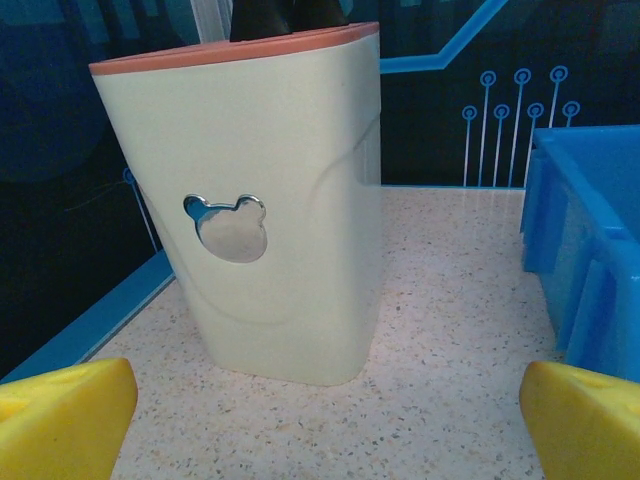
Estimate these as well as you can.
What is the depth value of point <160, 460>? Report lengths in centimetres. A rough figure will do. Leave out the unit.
22
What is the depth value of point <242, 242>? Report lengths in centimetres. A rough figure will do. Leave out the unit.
20
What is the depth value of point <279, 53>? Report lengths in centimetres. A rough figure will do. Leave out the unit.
15
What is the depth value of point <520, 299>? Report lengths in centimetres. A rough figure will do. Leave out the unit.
30
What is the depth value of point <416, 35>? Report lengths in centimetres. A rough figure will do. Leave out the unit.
46
